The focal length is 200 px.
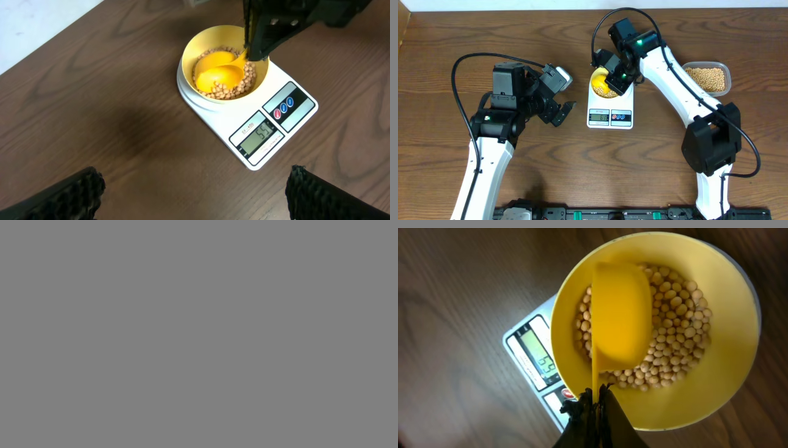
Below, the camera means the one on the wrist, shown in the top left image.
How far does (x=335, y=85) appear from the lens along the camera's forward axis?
331mm

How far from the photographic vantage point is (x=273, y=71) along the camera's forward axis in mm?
326

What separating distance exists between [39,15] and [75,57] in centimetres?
9.8

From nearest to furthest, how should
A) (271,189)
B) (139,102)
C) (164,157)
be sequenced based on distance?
(271,189) < (164,157) < (139,102)

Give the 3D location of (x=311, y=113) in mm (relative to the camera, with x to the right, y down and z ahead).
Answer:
(178, 5, 304)

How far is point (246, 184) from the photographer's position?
0.951ft

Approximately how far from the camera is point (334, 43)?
0.360m

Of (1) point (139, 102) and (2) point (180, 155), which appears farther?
(1) point (139, 102)

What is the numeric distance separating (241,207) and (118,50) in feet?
1.183

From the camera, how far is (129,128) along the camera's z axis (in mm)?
338

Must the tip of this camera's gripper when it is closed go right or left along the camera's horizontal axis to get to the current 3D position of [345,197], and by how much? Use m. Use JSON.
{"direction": "right", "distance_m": 0.052}

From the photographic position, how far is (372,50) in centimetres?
34.7

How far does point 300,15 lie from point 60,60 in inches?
17.30

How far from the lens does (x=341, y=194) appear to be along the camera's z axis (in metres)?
0.069

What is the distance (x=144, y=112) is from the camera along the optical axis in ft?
1.132

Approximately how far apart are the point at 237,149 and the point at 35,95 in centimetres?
39.5

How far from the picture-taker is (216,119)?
309 millimetres

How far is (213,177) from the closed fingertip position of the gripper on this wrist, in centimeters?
21.5

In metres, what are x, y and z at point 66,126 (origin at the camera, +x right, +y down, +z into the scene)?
(-0.233, 0.029, 0.350)

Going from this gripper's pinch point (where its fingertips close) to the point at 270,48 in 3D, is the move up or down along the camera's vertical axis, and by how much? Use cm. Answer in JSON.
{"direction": "up", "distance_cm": 10.0}

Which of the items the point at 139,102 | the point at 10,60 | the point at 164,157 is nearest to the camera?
the point at 164,157

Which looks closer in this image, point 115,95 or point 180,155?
point 180,155

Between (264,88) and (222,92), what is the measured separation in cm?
7.3

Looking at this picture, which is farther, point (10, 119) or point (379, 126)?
point (10, 119)

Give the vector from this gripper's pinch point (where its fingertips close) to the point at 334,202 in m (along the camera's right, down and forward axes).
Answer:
(0.049, -0.002, -0.027)

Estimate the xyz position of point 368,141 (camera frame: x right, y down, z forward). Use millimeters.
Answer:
(260, 46, 296)

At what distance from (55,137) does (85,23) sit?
0.254 m
